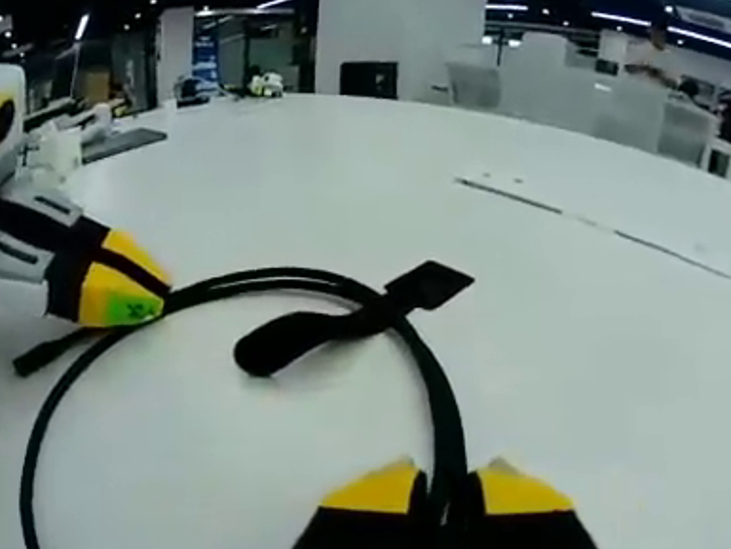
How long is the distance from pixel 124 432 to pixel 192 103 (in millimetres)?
1617

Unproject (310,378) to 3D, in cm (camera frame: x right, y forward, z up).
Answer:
(-2.5, 16.8, -4.5)

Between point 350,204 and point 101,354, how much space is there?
24.0 cm

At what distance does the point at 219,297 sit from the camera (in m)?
0.224

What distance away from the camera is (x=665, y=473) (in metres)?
0.106

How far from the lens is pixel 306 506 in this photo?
0.378 ft

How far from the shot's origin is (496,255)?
264 mm

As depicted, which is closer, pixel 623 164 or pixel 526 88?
pixel 623 164

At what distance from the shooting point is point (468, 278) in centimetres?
23.6

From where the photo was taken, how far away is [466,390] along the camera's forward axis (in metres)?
0.158

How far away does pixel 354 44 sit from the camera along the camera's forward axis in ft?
9.272

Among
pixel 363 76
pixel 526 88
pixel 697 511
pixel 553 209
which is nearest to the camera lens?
pixel 697 511

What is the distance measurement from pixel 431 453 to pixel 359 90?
2909 millimetres

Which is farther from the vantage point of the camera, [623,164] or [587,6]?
[587,6]

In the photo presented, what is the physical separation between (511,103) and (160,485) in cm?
117.2

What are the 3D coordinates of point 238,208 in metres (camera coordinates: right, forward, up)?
(-0.119, 0.352, 0.060)

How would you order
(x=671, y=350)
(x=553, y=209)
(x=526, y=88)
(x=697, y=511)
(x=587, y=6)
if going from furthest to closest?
1. (x=587, y=6)
2. (x=526, y=88)
3. (x=553, y=209)
4. (x=671, y=350)
5. (x=697, y=511)

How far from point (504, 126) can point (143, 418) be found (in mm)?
848

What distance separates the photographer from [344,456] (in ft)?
0.436

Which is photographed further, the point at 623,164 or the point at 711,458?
the point at 623,164

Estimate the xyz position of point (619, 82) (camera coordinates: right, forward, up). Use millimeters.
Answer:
(613, 765, 493)

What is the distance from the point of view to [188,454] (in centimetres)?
13.1

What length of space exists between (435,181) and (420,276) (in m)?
0.201
